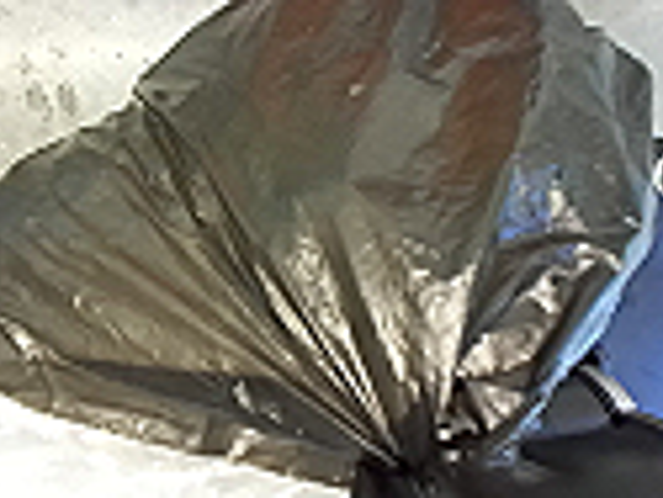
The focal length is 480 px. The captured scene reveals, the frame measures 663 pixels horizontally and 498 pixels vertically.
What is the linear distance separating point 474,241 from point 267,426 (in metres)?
0.077

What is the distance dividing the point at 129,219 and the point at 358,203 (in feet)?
0.255

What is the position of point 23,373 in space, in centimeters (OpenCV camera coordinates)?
(-9.5, 3.8, 14.5)

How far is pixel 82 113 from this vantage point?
66.7cm

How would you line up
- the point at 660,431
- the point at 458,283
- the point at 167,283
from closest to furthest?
the point at 458,283, the point at 167,283, the point at 660,431

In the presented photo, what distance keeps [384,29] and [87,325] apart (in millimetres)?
148

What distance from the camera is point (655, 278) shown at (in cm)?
55.3

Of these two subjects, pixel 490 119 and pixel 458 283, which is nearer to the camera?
pixel 458 283

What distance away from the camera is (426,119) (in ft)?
0.495

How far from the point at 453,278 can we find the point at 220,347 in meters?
0.069

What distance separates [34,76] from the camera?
650 millimetres

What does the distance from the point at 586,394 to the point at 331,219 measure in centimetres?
37.4

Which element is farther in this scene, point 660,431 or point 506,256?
point 660,431

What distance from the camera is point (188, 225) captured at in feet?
0.505

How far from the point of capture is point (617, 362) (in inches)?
20.61

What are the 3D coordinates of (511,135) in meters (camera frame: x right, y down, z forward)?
(0.054, -0.034, 0.147)

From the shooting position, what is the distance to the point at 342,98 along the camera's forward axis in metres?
0.157

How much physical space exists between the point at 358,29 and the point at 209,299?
0.107 metres

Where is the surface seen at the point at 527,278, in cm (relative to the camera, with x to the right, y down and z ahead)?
(5.7, 0.8, 14.2)

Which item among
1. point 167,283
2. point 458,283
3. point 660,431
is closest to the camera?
point 458,283

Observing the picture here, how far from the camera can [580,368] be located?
0.444 m

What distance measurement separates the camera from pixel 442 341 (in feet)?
0.463
